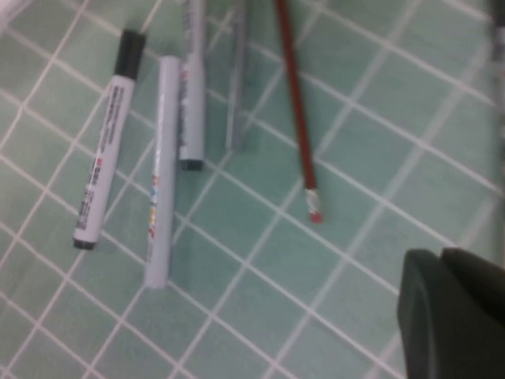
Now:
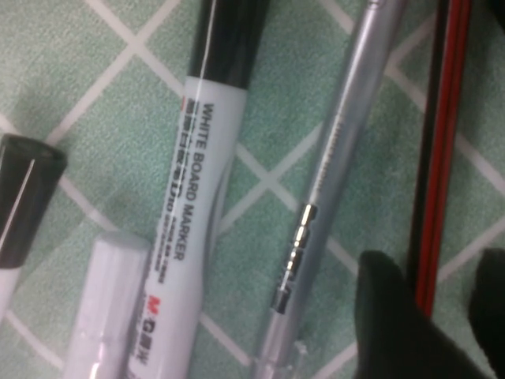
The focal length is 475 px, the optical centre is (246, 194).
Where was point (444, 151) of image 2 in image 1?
out of view
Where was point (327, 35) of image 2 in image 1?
out of view
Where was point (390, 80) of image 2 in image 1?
out of view
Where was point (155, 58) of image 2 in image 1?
out of view
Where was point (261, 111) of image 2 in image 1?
out of view
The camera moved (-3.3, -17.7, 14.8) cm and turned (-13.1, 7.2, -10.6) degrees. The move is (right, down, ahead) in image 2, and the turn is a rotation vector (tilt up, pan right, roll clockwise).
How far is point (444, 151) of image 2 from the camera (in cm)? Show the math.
Same point in image 1: out of view, so can't triangulate
Depth ≈ 10.9 cm
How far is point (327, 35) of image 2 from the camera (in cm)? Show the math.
Same point in image 1: out of view, so can't triangulate
Depth ≈ 11.1 cm
